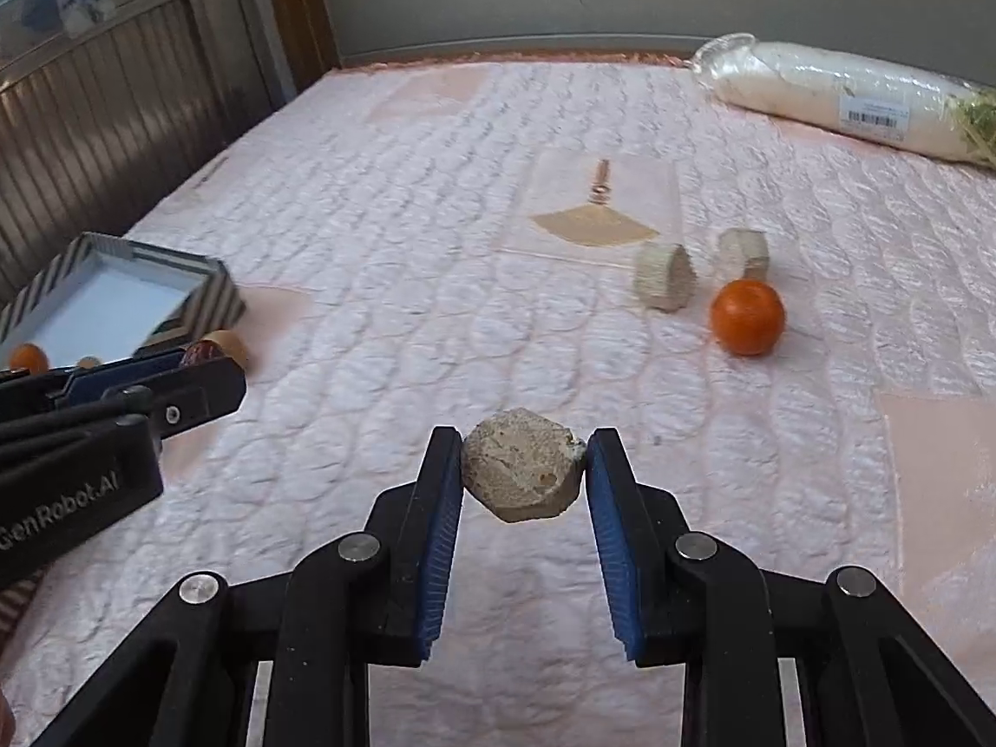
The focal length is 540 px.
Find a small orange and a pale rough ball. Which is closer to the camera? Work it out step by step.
Small orange: pixel (749, 314), depth ≈ 21.0 cm
Pale rough ball: pixel (521, 462), depth ≈ 11.0 cm
Depths: 11.0 < 21.0
Closer to the camera: pale rough ball
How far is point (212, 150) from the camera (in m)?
0.650
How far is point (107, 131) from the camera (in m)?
0.476
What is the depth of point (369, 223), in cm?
34.2
